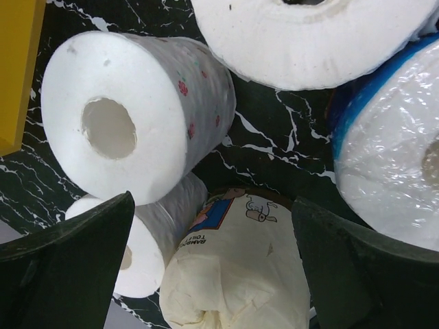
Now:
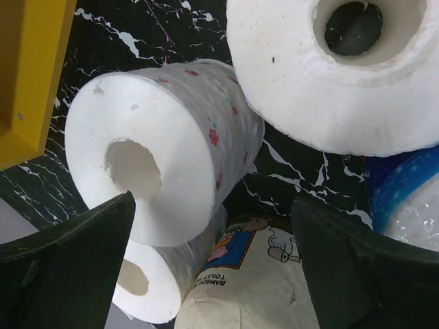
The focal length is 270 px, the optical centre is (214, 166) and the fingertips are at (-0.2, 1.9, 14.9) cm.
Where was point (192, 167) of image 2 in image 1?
[163, 116]
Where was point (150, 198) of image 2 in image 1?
[126, 156]
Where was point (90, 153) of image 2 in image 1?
[66, 117]
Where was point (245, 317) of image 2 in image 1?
[225, 266]
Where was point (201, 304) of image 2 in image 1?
[183, 261]
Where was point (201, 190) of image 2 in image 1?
[173, 138]
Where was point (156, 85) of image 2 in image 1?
[126, 39]
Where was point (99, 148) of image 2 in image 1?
[76, 111]
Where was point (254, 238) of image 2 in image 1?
[233, 204]
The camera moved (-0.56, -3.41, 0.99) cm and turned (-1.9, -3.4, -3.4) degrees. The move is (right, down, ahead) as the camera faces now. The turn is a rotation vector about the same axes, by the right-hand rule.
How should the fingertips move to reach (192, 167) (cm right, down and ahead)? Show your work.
In image 1: (163, 116)
Lens distortion: small
With the camera's turn undone = (163, 116) rotated by (1.9, 3.4, 3.4) degrees = (182, 105)
Parallax in y = 105 − 167 = -62 px
Pixels from centre = 105 − 166 = -61 px
Depth = (focal length × move down − pixels from centre × move ahead) / parallax = (270 × (-3.41) − (-61) × 0.99) / (-62) = (-920.7 − (-60.39)) / (-62) = -860.31 / (-62) = 13.9 cm
Right of the camera = (x − centre x) × depth / focal length = (192 − 214) × 13.9 / 270 = -1.1 cm
Down from the camera = (y − centre y) × depth / focal length = (167 − 166) × 13.9 / 270 = 0.1 cm
From the fingertips = (right, down, depth) − fingertips = (-1.1, 0.1, 13.9) − (-0.2, 1.9, 14.9) = (-0.9, -1.8, -1.0) cm
Between the fingers? no
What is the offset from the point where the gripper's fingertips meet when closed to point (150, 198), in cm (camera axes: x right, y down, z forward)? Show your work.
In image 1: (126, 156)
Lens distortion: small
With the camera's turn undone = (126, 156) rotated by (1.9, 3.4, 3.4) degrees = (144, 143)
Parallax in y = 143 − 198 = -55 px
Pixels from centre = 143 − 166 = -23 px
Depth = (focal length × move down − pixels from centre × move ahead) / parallax = (270 × (-3.41) − (-23) × 0.99) / (-55) = (-920.7 − (-22.77)) / (-55) = -897.93 / (-55) = 16.3 cm
Right of the camera = (x − centre x) × depth / focal length = (150 − 214) × 16.3 / 270 = -3.9 cm
Down from the camera = (y − centre y) × depth / focal length = (198 − 166) × 16.3 / 270 = 1.9 cm
From the fingertips = (right, down, depth) − fingertips = (-3.9, 1.9, 16.3) − (-0.2, 1.9, 14.9) = (-3.7, 0.0, 1.4) cm
Between the fingers? maybe
